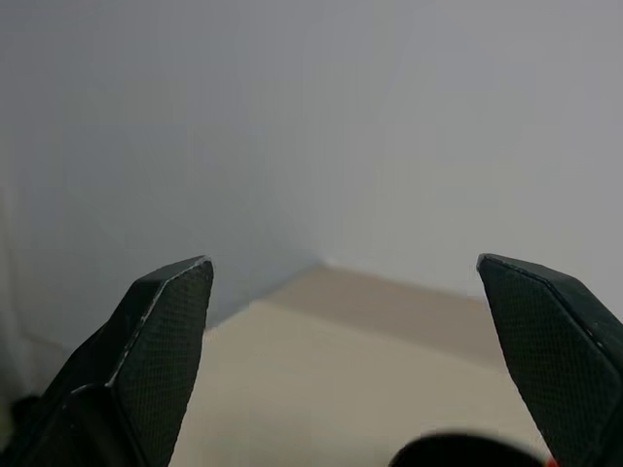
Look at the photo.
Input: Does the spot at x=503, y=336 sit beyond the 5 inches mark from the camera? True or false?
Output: false
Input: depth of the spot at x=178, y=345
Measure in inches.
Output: From the viewpoint of this photo, the spot at x=178, y=345 is 3.0 inches away.
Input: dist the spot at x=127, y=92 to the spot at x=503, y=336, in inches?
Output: The 3D distance between the spot at x=127, y=92 and the spot at x=503, y=336 comes to 35.4 inches.
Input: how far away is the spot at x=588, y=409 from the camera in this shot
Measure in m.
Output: The estimated depth of the spot at x=588, y=409 from the camera is 0.062 metres.
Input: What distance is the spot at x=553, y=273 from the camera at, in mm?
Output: In this image, the depth of the spot at x=553, y=273 is roughly 76 millimetres.
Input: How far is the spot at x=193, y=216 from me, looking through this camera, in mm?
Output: The camera sees the spot at x=193, y=216 at a depth of 814 millimetres.
